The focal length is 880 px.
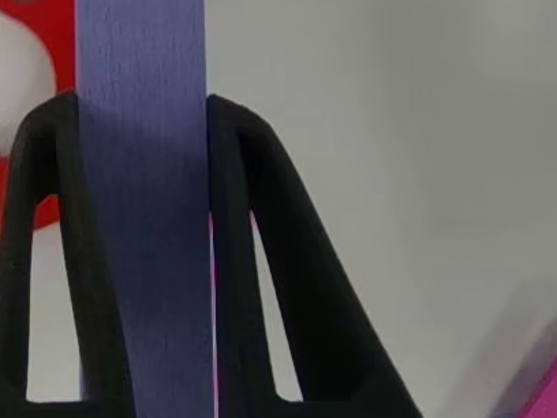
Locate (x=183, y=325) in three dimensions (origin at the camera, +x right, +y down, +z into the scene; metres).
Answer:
(-0.013, 0.016, 0.124)

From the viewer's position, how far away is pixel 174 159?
0.401 ft

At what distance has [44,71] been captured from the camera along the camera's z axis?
19.5 centimetres

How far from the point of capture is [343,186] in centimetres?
20.9

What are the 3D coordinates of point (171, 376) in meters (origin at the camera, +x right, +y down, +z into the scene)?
(-0.015, 0.023, 0.124)

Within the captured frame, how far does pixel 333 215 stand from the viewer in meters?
0.21

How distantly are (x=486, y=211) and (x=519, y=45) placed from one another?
3.8 cm

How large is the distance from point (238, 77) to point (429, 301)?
6.8 centimetres

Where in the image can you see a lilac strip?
(139, 78)

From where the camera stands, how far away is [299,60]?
20.3cm

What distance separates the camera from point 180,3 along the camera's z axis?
121 mm

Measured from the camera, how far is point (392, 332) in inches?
8.52

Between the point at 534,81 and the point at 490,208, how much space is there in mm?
30

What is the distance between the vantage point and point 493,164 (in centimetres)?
21.3
